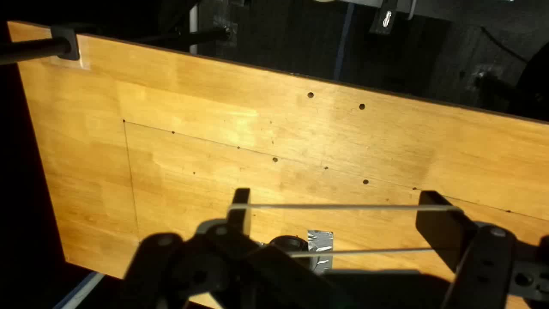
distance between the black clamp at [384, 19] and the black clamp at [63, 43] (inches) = 21
